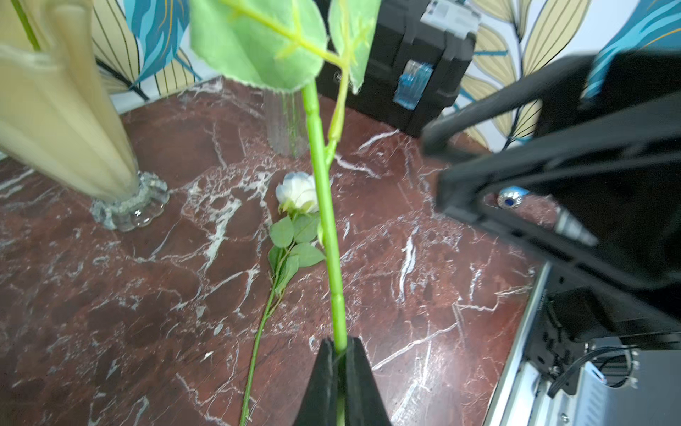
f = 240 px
In camera coordinates, the point at 254,141 has a depth of 45 centimeters.
From the lens, the loose rose at 298,191 is about 34 centimeters away.
The point at 149,222 has a depth from the camera of 34 centimeters.
From the lens, the point at 507,45 is about 49 centimeters away.
